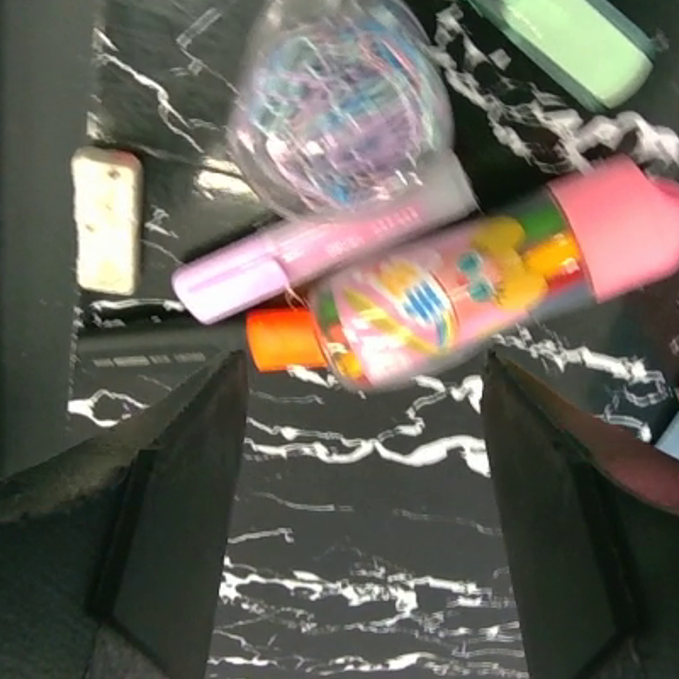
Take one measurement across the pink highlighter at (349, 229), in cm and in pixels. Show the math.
Actual size ≈ 11.7 cm
Edge pixels: (180, 301), (468, 179)
Apparent size = √((468 - 180)² + (301 - 179)²) = 313 px
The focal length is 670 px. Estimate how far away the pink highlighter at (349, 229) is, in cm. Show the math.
Distance = focal length × actual size / apparent size = 670 × 11.7 / 313 = 25.0 cm
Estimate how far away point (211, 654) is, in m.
0.45
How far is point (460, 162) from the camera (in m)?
0.24
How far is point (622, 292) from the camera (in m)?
0.28
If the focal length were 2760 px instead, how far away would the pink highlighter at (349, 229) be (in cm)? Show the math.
Distance = focal length × actual size / apparent size = 2760 × 11.7 / 313 = 103.2 cm
